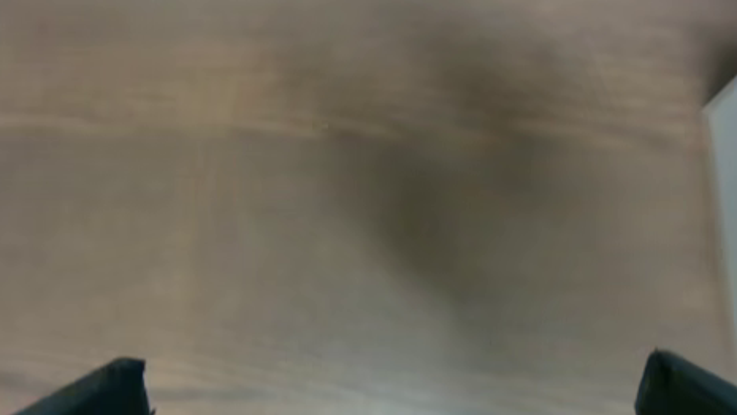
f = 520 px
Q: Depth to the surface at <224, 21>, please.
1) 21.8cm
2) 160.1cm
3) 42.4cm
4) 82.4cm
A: 3
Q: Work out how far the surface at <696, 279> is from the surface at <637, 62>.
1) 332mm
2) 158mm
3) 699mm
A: 2
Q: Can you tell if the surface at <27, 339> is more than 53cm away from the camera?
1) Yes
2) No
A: 2
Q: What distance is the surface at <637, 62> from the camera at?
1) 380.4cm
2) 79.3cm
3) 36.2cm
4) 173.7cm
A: 3
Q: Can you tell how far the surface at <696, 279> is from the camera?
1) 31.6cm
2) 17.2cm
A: 1
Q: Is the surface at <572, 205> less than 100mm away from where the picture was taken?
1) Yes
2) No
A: 2
